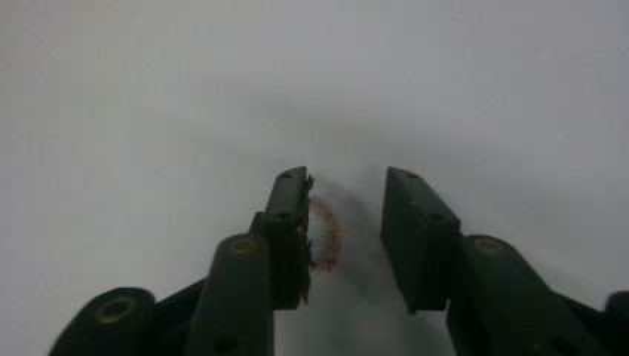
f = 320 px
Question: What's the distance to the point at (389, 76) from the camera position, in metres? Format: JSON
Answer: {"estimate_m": 0.142}

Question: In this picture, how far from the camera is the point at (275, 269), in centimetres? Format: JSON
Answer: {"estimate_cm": 7.7}

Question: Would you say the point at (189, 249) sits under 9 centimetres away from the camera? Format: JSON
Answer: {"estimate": false}

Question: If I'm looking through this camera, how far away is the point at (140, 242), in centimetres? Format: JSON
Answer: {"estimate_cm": 12.1}

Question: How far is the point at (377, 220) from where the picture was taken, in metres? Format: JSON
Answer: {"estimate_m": 0.124}

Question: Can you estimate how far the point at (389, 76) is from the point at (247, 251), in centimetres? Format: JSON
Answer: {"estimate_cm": 10.5}

